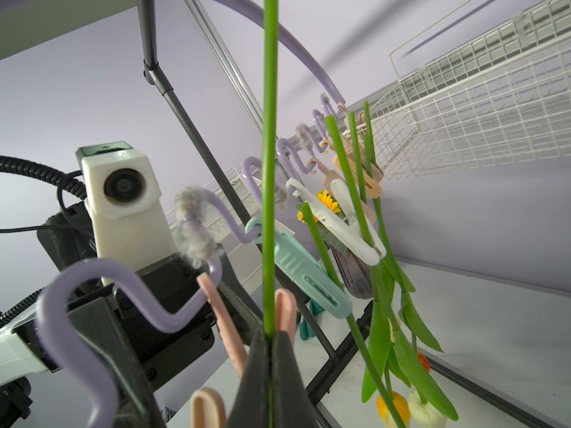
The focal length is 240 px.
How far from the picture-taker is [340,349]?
0.518m

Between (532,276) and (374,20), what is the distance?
49.6cm

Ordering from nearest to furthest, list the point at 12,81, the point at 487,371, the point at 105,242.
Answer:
the point at 105,242 → the point at 487,371 → the point at 12,81

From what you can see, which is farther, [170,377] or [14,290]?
[14,290]

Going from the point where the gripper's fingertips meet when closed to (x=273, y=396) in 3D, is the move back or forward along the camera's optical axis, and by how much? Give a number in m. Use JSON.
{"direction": "back", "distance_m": 0.027}

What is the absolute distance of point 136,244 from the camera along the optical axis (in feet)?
0.494

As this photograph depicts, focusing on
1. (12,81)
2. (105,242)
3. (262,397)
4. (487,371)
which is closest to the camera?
(262,397)

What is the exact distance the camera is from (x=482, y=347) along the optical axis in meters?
0.415

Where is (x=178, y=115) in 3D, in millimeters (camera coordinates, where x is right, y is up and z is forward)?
(-159, 136, 341)

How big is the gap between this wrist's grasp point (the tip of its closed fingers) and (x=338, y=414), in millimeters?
462

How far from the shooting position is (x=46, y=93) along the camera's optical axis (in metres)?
0.548

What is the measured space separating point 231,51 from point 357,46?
0.453 m

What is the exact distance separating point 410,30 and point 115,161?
430 mm

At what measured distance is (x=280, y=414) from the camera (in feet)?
0.204

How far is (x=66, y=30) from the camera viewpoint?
0.562 meters

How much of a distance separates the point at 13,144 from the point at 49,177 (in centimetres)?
62.8

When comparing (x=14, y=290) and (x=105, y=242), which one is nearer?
(x=105, y=242)

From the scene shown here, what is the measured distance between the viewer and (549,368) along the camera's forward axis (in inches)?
14.06

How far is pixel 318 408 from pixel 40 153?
828 mm

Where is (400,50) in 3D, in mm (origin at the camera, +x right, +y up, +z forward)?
(181, 241, 388)

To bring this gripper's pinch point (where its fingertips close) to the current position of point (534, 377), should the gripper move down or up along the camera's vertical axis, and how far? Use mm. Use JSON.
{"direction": "down", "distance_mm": 159}

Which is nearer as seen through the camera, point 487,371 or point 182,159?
point 487,371

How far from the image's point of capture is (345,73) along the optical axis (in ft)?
1.571

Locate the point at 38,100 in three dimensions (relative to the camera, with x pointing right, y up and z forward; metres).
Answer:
(-0.609, 0.259, 0.541)

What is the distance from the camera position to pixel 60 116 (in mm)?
562

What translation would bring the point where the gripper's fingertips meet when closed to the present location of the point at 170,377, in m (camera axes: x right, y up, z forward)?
(-0.070, -0.052, 0.060)
